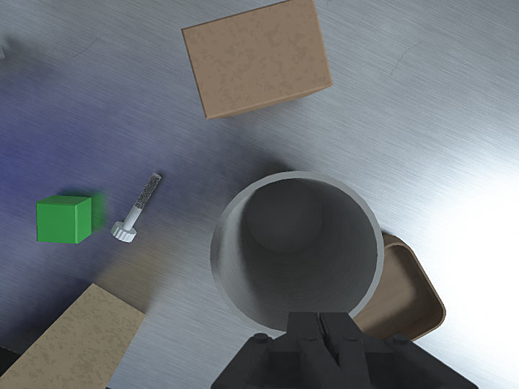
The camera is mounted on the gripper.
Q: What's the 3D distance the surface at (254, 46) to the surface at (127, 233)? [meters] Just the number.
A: 0.15
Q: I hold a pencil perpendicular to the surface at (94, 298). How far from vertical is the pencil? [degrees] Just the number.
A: 90
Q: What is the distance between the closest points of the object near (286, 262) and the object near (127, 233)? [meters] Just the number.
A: 0.05
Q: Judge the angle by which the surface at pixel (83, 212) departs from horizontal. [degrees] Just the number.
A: 90
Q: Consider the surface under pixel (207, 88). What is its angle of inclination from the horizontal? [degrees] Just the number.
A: 0
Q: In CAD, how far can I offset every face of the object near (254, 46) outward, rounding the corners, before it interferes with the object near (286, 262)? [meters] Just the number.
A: 0.03
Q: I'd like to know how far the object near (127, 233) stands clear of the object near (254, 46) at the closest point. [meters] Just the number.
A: 0.05
